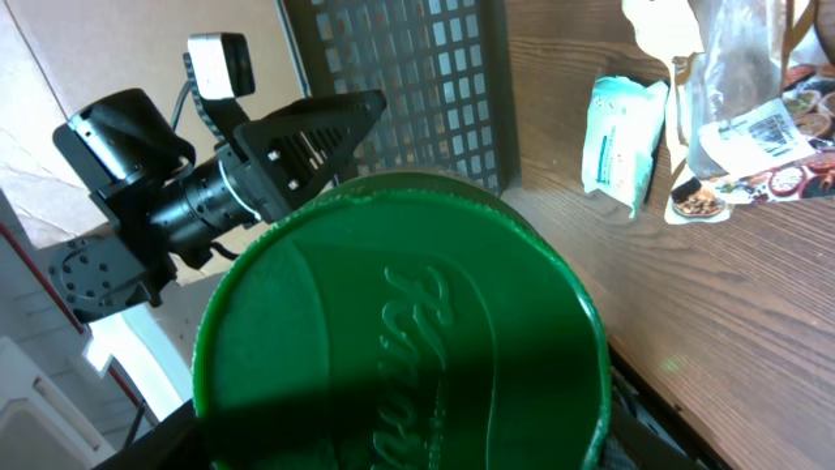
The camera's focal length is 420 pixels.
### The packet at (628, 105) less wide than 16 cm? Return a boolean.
true

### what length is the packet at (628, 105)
10.5 cm

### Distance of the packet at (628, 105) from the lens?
35.5 cm

